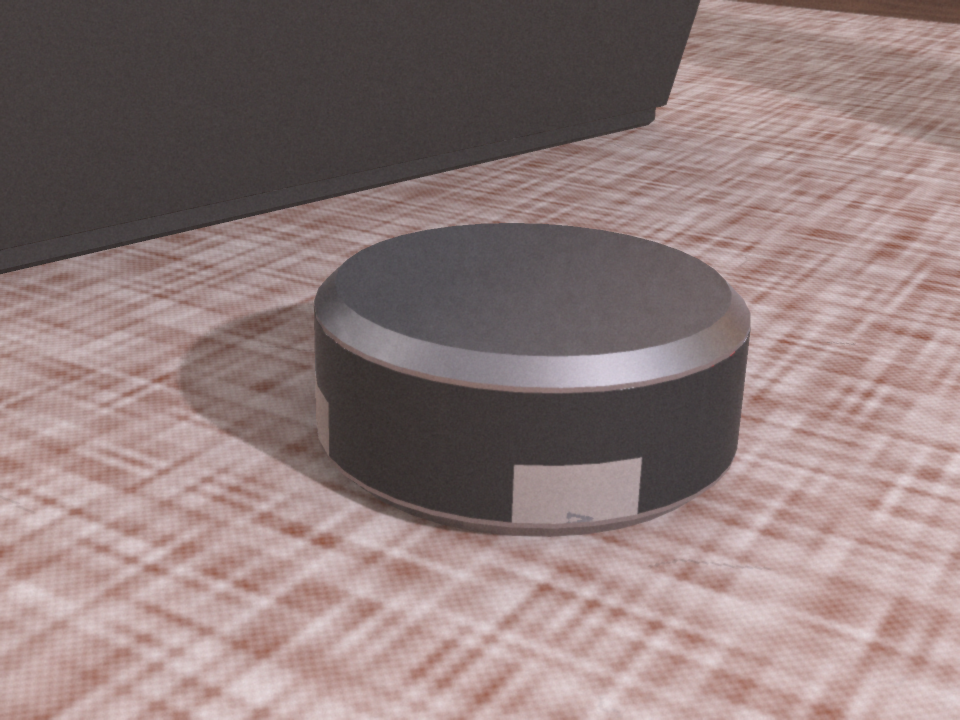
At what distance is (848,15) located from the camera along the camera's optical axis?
2.789 feet

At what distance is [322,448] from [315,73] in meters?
0.174

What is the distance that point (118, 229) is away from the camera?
15.11 inches

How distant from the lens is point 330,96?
413 millimetres

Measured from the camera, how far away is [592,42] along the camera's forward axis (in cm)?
49.1

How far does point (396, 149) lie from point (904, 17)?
264.3 cm

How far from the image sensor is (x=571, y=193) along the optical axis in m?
0.453

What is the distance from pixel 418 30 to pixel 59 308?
15.0 centimetres

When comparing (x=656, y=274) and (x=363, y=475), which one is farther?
(x=656, y=274)

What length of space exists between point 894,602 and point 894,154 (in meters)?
0.325

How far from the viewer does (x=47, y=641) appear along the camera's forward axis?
20.9 cm

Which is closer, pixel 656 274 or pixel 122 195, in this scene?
pixel 656 274

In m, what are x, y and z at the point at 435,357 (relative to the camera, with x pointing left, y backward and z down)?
(0.008, -0.232, 0.000)

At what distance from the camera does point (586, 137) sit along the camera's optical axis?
1.714 feet

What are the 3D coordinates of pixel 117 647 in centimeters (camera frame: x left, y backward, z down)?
(5.6, -20.8, 4.4)

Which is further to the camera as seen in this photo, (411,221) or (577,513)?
(411,221)

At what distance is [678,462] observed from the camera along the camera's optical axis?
0.242 meters
